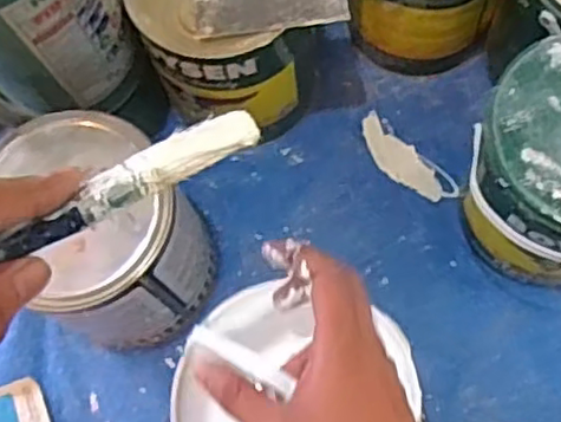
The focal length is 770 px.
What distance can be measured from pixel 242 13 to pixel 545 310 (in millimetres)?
407

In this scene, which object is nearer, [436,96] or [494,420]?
[494,420]

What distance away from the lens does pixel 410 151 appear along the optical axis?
0.816 m

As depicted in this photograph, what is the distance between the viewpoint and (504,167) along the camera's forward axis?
0.589 meters

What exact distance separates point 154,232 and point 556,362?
410mm

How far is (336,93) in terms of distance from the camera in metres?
0.838

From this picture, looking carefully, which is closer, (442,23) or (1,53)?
(1,53)

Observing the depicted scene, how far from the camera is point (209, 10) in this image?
0.649m

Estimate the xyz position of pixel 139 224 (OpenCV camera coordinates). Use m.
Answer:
(-0.109, 0.010, 0.610)

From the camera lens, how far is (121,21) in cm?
65.9

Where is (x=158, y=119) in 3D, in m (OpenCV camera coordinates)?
(-0.128, -0.096, 0.825)

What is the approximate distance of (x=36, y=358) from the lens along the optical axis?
781mm

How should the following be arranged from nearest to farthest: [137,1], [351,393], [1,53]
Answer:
[351,393] < [1,53] < [137,1]

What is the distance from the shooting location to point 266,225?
0.813 meters

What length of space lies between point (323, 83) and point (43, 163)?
0.334 metres

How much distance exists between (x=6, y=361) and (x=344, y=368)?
1.593 feet

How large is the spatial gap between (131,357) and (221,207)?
0.574ft

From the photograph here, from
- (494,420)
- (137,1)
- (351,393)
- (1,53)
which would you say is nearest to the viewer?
(351,393)

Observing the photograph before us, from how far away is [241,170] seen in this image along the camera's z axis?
82.1 cm

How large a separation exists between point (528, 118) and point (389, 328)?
20.0cm

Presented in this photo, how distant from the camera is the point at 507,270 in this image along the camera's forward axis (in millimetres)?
757

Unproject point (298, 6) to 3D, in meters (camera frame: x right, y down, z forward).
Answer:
(0.015, -0.172, 0.647)

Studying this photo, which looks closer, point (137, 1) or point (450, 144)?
point (137, 1)
